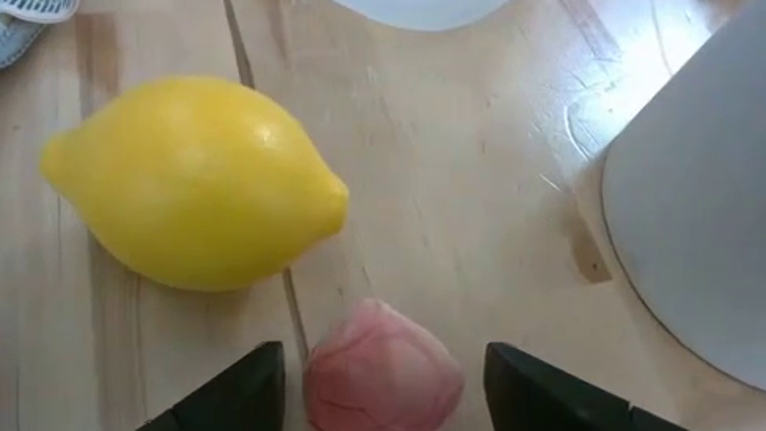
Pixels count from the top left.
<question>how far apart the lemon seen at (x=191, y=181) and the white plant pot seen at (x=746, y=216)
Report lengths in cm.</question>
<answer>11.4 cm</answer>
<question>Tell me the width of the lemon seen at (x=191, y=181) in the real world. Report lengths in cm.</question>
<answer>4.6 cm</answer>
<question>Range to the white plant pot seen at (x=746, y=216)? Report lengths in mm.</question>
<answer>108 mm</answer>
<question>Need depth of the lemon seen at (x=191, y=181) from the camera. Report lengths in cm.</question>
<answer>9.2 cm</answer>
